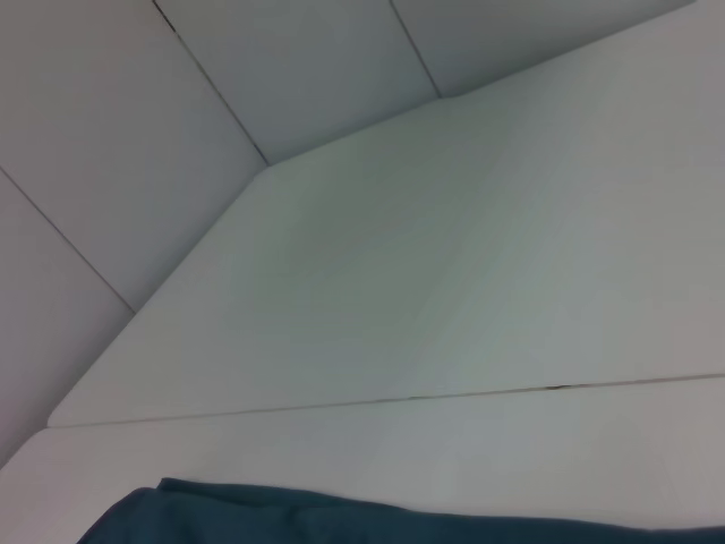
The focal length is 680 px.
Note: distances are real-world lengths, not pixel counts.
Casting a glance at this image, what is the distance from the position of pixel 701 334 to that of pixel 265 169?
3.202 feet

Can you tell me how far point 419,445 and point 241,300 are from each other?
431 mm

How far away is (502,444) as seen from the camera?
430 mm

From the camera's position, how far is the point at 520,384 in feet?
1.52

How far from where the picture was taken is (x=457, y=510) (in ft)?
1.34

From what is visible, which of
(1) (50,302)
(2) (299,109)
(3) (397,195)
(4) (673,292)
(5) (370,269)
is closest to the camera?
(4) (673,292)

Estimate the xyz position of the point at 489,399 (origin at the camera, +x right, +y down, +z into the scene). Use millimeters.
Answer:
(82, 85, 467)

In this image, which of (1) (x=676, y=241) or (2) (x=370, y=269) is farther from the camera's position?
(2) (x=370, y=269)

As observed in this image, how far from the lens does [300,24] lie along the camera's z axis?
1039 millimetres

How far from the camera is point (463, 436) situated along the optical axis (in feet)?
1.49

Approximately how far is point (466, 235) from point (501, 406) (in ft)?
0.79

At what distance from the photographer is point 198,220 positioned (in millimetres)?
1169

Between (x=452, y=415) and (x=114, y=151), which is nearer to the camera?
(x=452, y=415)

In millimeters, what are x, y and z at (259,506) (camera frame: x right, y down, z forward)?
(-81, 172, 513)

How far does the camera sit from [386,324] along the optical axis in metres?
0.62

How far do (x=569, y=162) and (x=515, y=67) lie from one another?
323 mm

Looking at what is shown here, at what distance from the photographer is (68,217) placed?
3.280 ft
